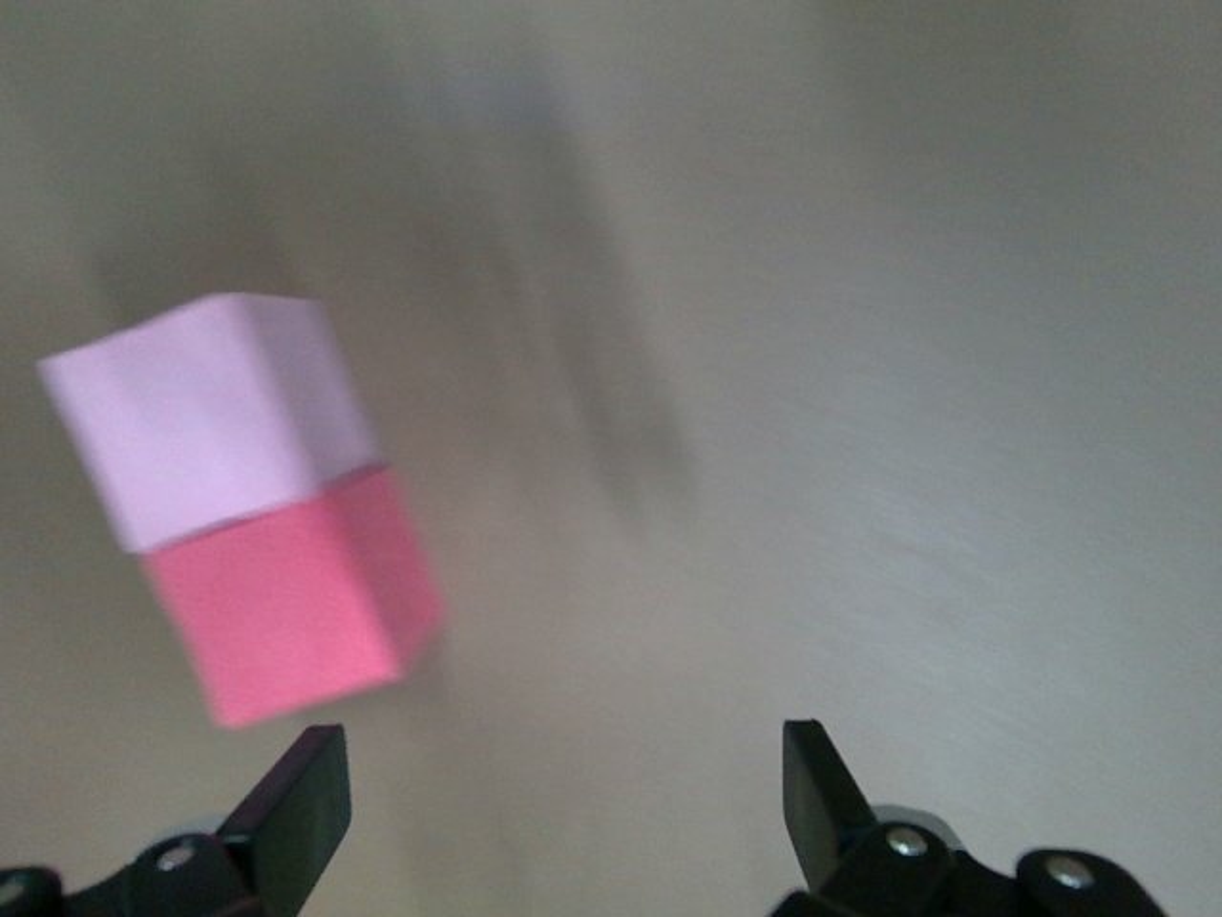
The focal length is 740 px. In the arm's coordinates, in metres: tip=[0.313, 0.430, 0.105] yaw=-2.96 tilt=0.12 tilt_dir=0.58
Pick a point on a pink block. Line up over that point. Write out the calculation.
Pink block: pixel (302, 602)
Spot straight below the gripper: (615, 576)
Gap right in the image: about -0.087 m
Gap up in the image: about 0.010 m (as if seen from straight overhead; perspective puts the point's pixel below the landing spot)
Image right, in the arm's axes = (cos(yaw), sin(yaw)) = (cos(-2.96), sin(-2.96)) = (-0.984, -0.181)
Image up, in the arm's axes = (-sin(yaw), cos(yaw)) = (0.181, -0.984)
Move = gap right * image right + gap up * image up = -0.087 * (-0.984, -0.181) + 0.010 * (0.181, -0.984) = (0.087, 0.006) m
Goal = tip + move = (0.313, 0.430) + (0.087, 0.006) = (0.400, 0.436) m
Distance to move = sqrt(0.087^2 + 0.006^2) = 0.087 m
Lined up already (within 0.02 m)? 0.087 >= 0.02, so no
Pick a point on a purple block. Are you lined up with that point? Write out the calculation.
Purple block: pixel (210, 415)
Spot straight below the gripper: (615, 576)
Gap right in the image: about -0.109 m
Gap up in the image: about 0.066 m
Image right, in the arm's axes = (cos(yaw), sin(yaw)) = (cos(-2.96), sin(-2.96)) = (-0.984, -0.181)
Image up, in the arm's axes = (-sin(yaw), cos(yaw)) = (0.181, -0.984)
Move = gap right * image right + gap up * image up = -0.109 * (-0.984, -0.181) + 0.066 * (0.181, -0.984) = (0.119, -0.045) m
Goal = tip + move = (0.313, 0.430) + (0.119, -0.045) = (0.432, 0.385) m
Distance to move = sqrt(0.119^2 + (-0.045)^2) = 0.127 m
Lined up (within 0.02 m)? 0.127 >= 0.02, so no
